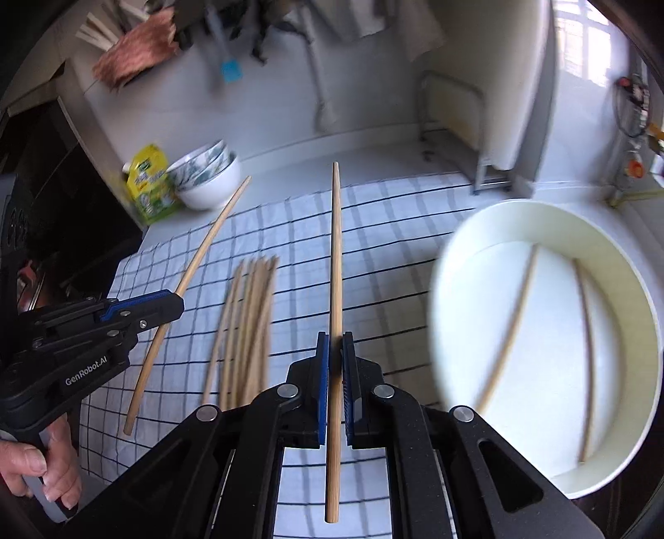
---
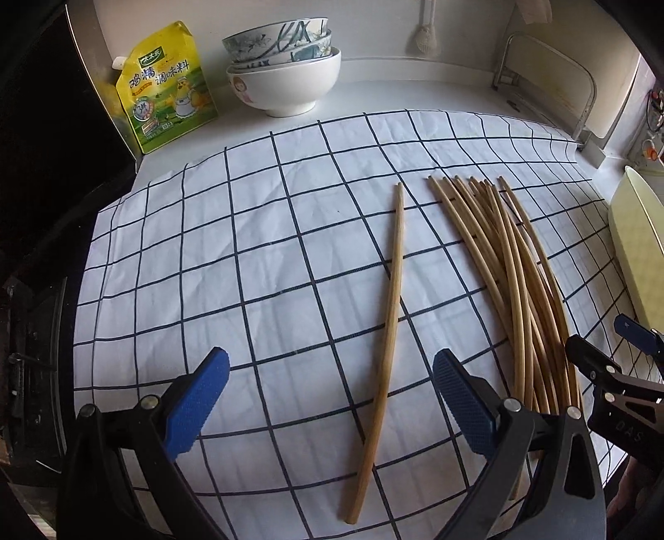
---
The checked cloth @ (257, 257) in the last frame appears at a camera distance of 17 cm.
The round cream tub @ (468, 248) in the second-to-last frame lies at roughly 24 cm from the camera.
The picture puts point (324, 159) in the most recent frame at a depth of 21 cm.
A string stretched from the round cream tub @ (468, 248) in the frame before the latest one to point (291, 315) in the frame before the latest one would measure 21 cm.
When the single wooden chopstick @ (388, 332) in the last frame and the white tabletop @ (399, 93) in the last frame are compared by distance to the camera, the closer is the single wooden chopstick.
